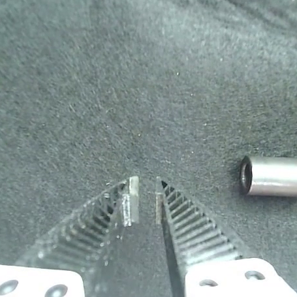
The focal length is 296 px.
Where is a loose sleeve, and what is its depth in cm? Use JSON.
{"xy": [285, 177], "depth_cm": 11.8}
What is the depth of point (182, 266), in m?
0.079
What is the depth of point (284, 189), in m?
0.120
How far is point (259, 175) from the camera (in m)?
0.118
